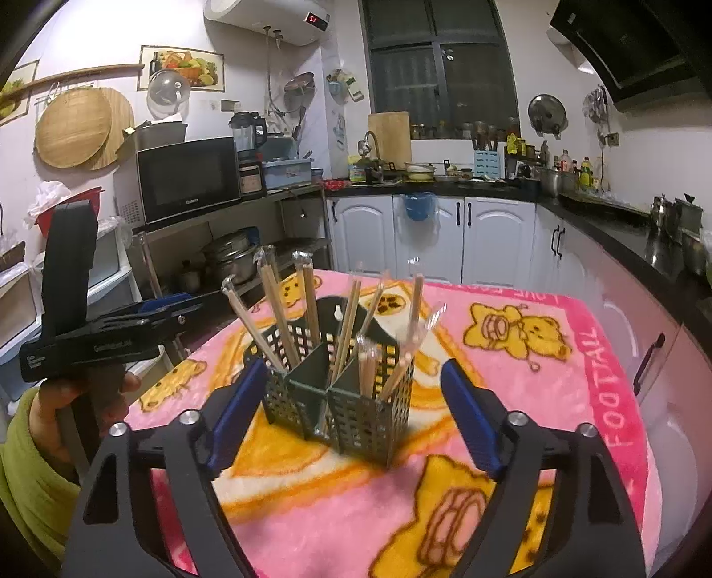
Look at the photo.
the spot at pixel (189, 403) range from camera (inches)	13.9
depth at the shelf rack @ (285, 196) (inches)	50.8
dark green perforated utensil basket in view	yes
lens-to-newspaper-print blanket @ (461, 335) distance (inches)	no newspaper-print blanket in this image
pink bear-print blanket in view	yes
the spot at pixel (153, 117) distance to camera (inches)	32.5
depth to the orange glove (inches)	orange glove not visible
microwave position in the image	(187, 178)
